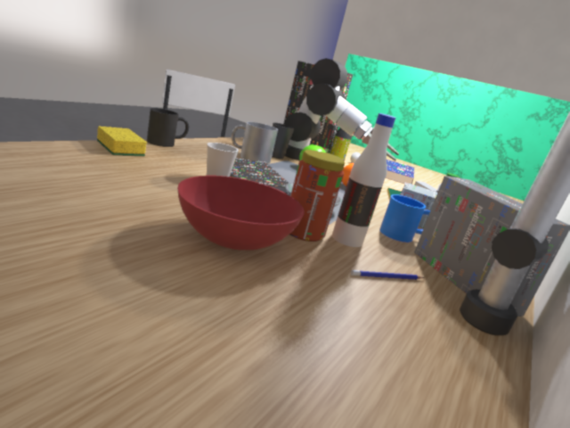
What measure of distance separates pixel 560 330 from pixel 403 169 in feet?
3.345

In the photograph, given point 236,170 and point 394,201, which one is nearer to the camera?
point 394,201

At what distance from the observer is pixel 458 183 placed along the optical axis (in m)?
0.664

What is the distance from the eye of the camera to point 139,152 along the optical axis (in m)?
0.895

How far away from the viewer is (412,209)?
76.3 centimetres

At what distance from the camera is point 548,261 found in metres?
0.568

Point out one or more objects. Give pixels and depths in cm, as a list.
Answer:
- cup [281, 140]: 118.9 cm
- jar [316, 193]: 63.9 cm
- bottle [364, 186]: 66.4 cm

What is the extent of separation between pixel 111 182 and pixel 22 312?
0.387 meters

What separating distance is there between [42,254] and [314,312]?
0.329 meters

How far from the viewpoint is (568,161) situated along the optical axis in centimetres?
45.8

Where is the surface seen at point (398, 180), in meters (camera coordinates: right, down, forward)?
(0.381, -0.112, 1.319)

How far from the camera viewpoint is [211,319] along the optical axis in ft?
1.383

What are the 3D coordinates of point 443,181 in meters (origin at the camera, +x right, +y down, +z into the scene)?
(0.280, -0.057, 0.693)

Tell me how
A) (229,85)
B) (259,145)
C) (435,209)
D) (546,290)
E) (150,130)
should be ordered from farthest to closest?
(229,85)
(259,145)
(150,130)
(435,209)
(546,290)

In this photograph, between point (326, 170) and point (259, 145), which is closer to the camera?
point (326, 170)

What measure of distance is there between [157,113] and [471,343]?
0.856 m

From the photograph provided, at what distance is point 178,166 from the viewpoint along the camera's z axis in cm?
90.2

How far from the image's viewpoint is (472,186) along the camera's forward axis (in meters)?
0.656
